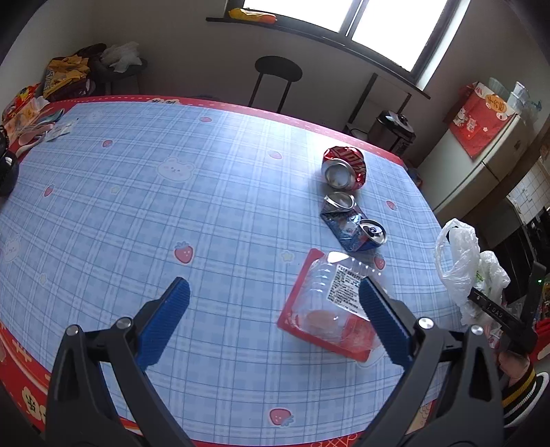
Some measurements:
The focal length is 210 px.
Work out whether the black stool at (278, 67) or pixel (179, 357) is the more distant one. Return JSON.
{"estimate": "black stool at (278, 67)"}
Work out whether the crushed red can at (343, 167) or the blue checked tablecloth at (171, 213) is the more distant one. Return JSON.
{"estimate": "crushed red can"}
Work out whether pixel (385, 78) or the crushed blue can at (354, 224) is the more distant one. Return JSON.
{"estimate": "pixel (385, 78)"}
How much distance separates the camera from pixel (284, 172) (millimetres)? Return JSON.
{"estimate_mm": 376}
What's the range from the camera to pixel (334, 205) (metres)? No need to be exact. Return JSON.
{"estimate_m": 0.33}
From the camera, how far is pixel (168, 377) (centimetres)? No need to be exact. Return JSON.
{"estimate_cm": 16}
